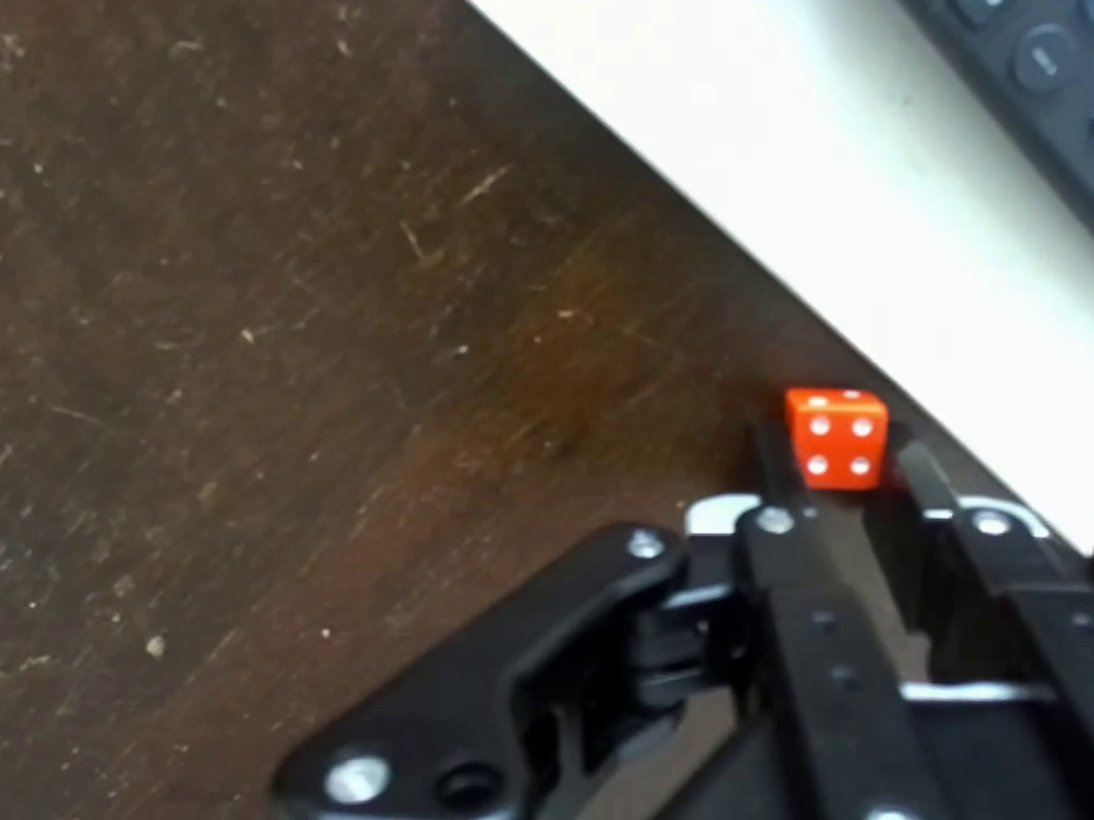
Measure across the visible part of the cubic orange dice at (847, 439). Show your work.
True size ≈ 1.7 cm
Opposite edges: (789, 439), (888, 439)
Size in pixels = 888 - 789 = 99 px
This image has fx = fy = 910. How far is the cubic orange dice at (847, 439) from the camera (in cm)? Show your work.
Depth = focal length · true size / size in pixels = 910 · 1.7 / 99 = 15.6 cm
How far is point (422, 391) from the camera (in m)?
0.161
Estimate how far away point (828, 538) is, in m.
0.177
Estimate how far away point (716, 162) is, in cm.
15.7
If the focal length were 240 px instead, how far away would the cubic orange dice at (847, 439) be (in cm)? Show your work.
Depth = focal length · true size / size in pixels = 240 · 1.7 / 99 = 4.1 cm
